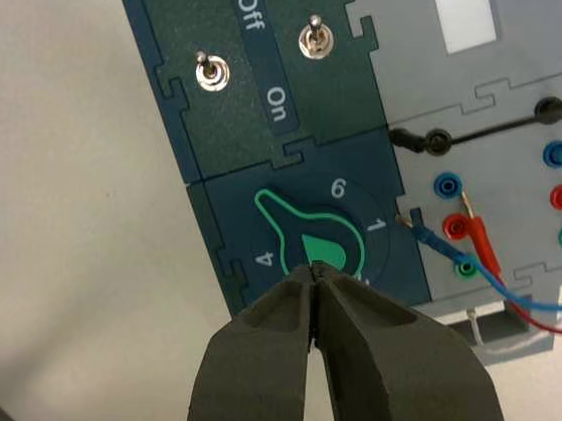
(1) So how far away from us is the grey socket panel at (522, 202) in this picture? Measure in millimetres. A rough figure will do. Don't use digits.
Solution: Two hundred nineteen millimetres.
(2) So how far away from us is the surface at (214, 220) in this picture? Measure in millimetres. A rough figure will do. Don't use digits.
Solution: Two hundred thirty-one millimetres.
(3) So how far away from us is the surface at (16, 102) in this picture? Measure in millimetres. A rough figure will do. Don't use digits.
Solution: Three hundred ten millimetres.
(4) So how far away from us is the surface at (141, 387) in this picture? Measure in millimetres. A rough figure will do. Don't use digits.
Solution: Three hundred fifty-six millimetres.
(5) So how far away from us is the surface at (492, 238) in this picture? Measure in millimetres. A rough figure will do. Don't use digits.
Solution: Two hundred twenty-four millimetres.
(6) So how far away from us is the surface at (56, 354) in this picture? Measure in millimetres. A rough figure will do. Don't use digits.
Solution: Three hundred fifty-four millimetres.
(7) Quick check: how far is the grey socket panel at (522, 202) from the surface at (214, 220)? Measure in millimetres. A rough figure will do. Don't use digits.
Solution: One hundred sixty-two millimetres.
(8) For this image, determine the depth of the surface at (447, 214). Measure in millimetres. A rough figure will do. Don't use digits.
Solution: Two hundred twenty-three millimetres.
